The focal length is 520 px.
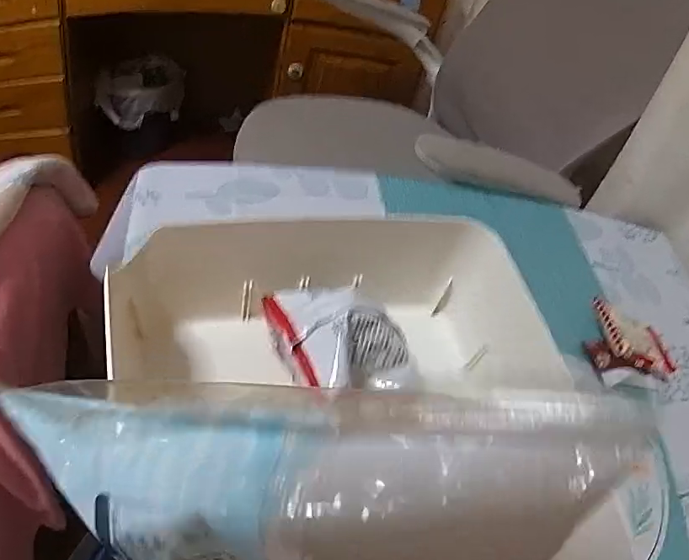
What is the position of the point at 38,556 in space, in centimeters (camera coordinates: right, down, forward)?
(-38.4, 32.9, 49.7)

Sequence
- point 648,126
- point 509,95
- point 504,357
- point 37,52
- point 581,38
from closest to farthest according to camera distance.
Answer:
point 504,357, point 648,126, point 581,38, point 509,95, point 37,52

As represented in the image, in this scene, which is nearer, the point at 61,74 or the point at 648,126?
the point at 648,126

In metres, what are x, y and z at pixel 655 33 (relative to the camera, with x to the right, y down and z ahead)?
(0.410, -0.352, 0.544)

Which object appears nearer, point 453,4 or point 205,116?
point 453,4

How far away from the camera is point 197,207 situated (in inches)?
16.54

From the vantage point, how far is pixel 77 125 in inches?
46.65

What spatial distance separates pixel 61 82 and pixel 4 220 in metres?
0.746

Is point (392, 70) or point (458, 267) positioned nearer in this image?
point (458, 267)

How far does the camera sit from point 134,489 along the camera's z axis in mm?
69

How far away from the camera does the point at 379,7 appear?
899 mm

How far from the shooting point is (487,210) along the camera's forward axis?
0.519 m

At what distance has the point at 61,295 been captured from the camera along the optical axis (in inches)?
23.15

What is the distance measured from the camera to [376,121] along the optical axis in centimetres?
96.4

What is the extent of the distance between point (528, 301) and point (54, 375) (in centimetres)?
52.6

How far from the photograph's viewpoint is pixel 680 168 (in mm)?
558

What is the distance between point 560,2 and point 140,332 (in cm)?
81.6

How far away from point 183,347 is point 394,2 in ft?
3.351

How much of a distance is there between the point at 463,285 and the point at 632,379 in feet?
0.626

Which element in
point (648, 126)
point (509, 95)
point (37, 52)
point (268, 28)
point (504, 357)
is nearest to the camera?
point (504, 357)

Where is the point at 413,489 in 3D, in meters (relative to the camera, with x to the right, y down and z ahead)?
(0.009, 0.027, 0.064)

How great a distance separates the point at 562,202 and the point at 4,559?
0.721 metres

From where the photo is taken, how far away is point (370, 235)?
13.03 inches
